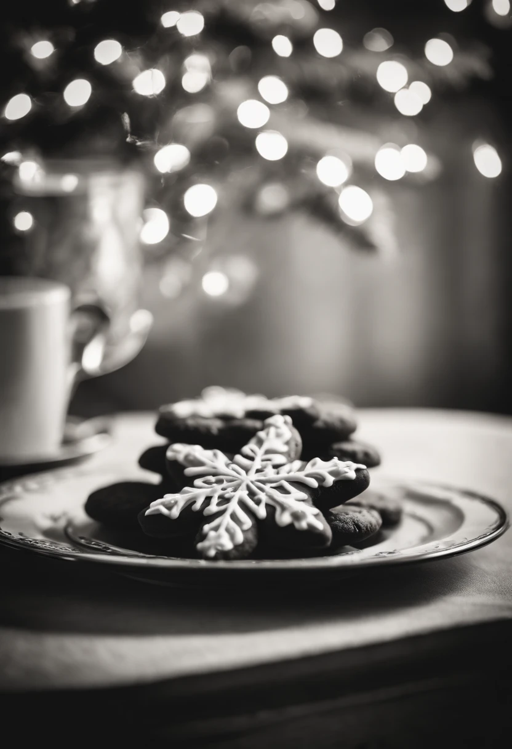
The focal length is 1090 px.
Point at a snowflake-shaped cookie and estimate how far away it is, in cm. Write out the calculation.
Location: (252, 489)
Edge pixels: (142, 514), (364, 467)
Size in the image = √((364 − 142)² + (514 − 467)²) = 227 px
True size ≈ 8.7 cm
Depth = focal length × true size ÷ size in the image = 1090 × 8.7 ÷ 227 = 41.8 cm
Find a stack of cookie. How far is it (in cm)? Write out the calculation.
Location: (252, 479)
Edge pixels: (87, 499), (368, 475)
Size in the image = √((368 − 87)² + (499 − 475)²) = 282 px
True size ≈ 11.0 cm
Depth = focal length × true size ÷ size in the image = 1090 × 11.0 ÷ 282 = 42.5 cm
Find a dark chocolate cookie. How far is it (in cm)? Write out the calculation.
Location: (248, 419)
Edge pixels: (158, 419), (354, 419)
Size in the image = 354 − 158 = 196 px
True size ≈ 8.3 cm
Depth = focal length × true size ÷ size in the image = 1090 × 8.3 ÷ 196 = 46.2 cm
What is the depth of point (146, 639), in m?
0.382
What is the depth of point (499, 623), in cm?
39.3
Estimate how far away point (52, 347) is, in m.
0.606
